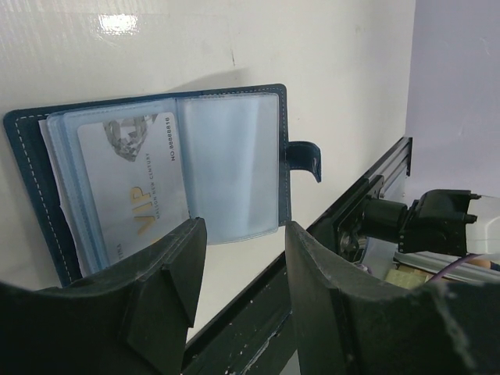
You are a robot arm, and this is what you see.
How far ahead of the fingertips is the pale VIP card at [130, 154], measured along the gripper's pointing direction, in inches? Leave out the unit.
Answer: 1.2
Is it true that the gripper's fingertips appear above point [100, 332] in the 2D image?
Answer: Yes.
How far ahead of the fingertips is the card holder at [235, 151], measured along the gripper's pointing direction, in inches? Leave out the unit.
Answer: 2.2
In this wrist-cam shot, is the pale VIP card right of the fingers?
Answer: No.
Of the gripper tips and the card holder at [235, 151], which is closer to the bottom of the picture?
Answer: The gripper tips.
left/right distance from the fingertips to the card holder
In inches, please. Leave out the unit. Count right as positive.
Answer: -0.3
